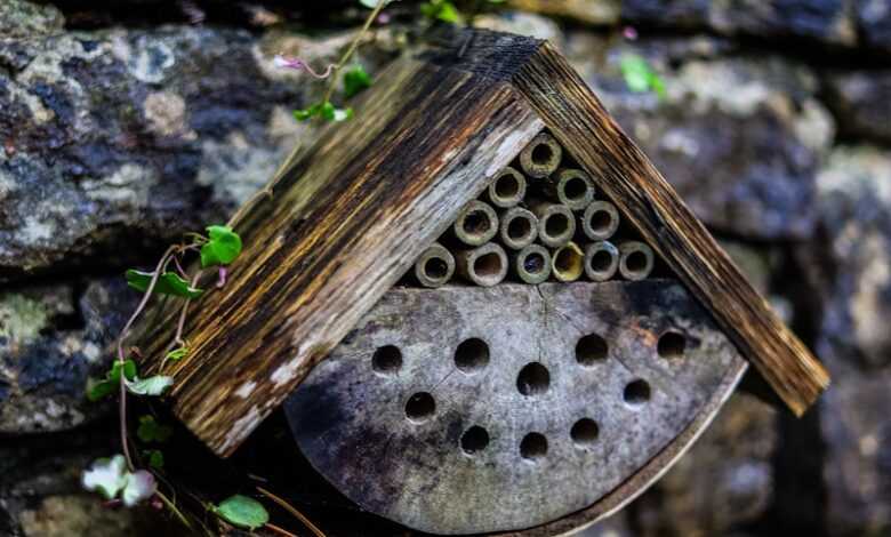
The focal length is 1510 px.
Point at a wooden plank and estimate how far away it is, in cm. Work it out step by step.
Position in the image: (340, 239)
Opposite edges: (179, 417), (515, 54)
Span in pixels = √((515 − 179)² + (417 − 54)²) = 495 px
Real span ≈ 16.7 cm
Distance = focal length × real span ÷ span in pixels = 1510 × 16.7 ÷ 495 = 50.9 cm
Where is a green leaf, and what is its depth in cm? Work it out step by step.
Position in the image: (162, 283)
Opposite edges: (127, 277), (203, 291)
Span in pixels = √((203 − 127)² + (291 − 277)²) = 77 px
Real span ≈ 2.8 cm
Distance = focal length × real span ÷ span in pixels = 1510 × 2.8 ÷ 77 = 54.9 cm
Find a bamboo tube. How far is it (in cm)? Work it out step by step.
Position in the image: (570, 189)
Opposite edges: (547, 179), (593, 197)
Span in pixels = √((593 − 547)² + (197 − 179)²) = 49 px
Real span ≈ 1.7 cm
Distance = focal length × real span ÷ span in pixels = 1510 × 1.7 ÷ 49 = 52.4 cm
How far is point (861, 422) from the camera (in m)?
0.804
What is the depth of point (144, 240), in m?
0.621
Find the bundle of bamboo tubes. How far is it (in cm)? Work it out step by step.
Position in the image: (537, 229)
Opposite edges: (418, 258), (626, 224)
Span in pixels = √((626 − 418)² + (258 − 224)²) = 211 px
Real span ≈ 7.4 cm
Distance = focal length × real span ÷ span in pixels = 1510 × 7.4 ÷ 211 = 53.0 cm
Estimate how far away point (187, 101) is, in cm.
62.3
